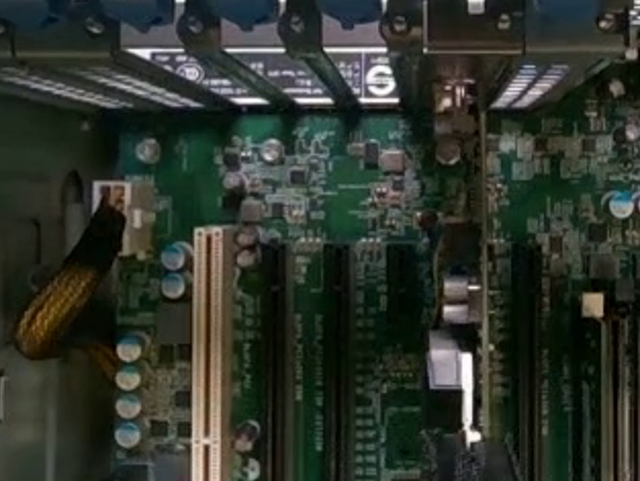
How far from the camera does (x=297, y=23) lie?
15.7 cm

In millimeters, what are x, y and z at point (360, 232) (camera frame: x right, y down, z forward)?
(14, -3, 269)

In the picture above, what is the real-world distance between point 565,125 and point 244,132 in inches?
4.22

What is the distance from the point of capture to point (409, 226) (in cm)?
26.6

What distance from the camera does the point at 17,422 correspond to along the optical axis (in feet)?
0.765

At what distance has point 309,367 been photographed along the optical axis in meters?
0.272

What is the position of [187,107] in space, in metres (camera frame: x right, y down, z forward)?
(-0.043, -0.043, 0.263)

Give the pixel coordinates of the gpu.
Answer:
[481, 273]

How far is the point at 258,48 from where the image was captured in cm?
16.7

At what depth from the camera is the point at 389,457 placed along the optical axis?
271mm

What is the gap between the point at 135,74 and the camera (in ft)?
0.637

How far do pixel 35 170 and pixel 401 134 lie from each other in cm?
11.3

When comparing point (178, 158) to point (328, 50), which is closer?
point (328, 50)

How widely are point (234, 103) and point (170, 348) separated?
0.084 metres

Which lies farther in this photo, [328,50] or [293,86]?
[293,86]

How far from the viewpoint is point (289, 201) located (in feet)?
0.889

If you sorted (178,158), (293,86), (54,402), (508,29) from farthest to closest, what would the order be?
(178,158)
(54,402)
(293,86)
(508,29)

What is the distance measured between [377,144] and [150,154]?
76 millimetres
